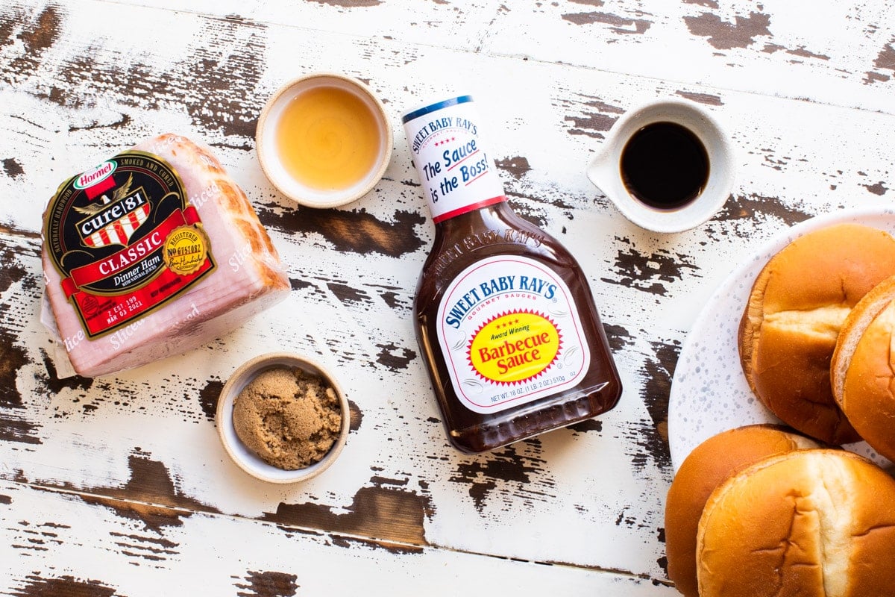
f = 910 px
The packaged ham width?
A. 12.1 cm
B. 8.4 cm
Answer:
A. 12.1 cm
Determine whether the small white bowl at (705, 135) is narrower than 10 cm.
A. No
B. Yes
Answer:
B. Yes
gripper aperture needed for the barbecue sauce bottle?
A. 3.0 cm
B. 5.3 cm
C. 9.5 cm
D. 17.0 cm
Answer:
C. 9.5 cm
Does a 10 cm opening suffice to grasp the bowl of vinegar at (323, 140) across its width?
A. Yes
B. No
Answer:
A. Yes
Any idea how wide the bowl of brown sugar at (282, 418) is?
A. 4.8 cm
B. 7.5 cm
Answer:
B. 7.5 cm
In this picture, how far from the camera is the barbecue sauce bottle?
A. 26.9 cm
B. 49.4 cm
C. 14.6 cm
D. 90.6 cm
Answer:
B. 49.4 cm
